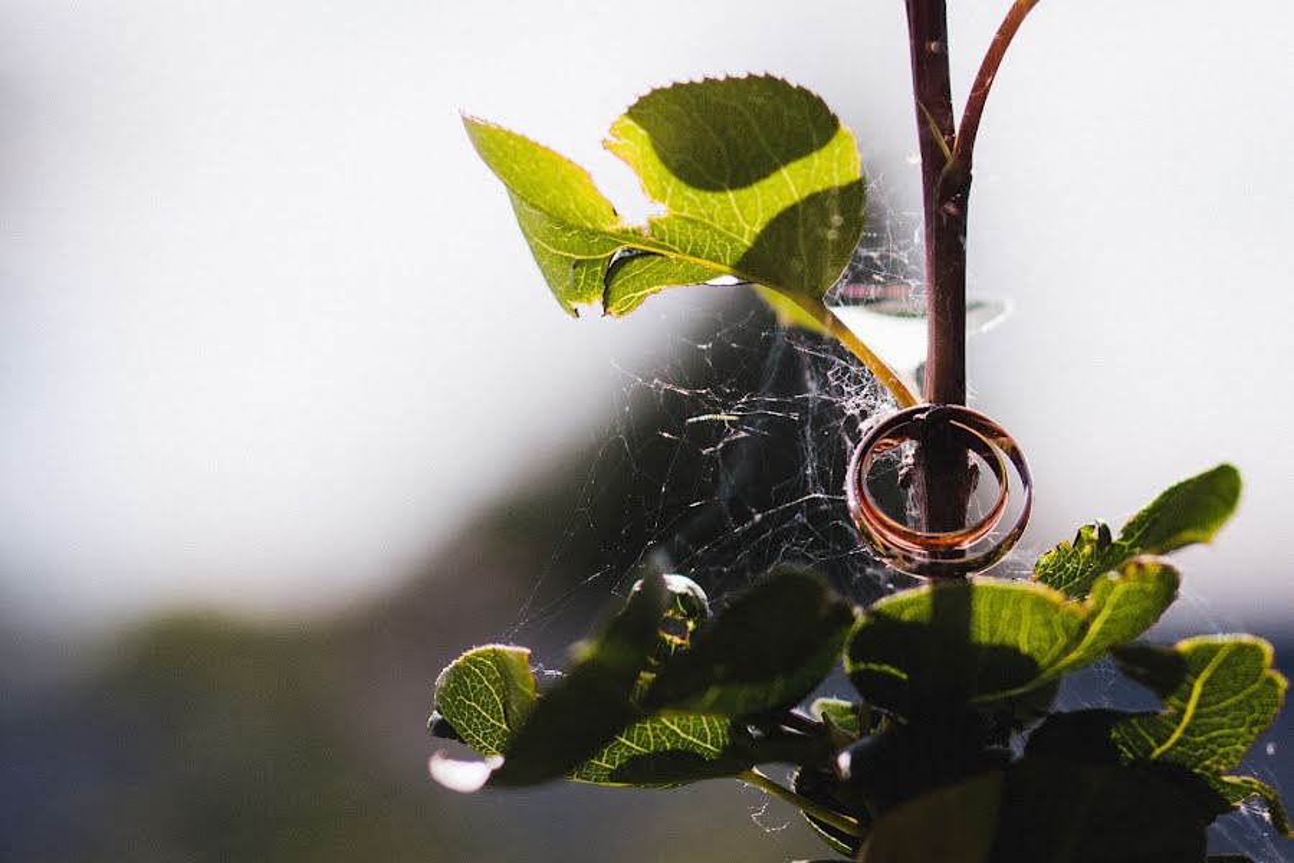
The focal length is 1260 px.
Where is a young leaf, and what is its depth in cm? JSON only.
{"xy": [709, 189], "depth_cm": 15.8}
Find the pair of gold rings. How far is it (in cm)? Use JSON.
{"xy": [939, 542], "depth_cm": 15.2}
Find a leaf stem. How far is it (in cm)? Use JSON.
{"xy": [802, 803], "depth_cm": 14.7}
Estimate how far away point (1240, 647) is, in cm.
12.5
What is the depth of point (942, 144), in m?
0.160
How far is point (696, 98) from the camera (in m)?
0.151
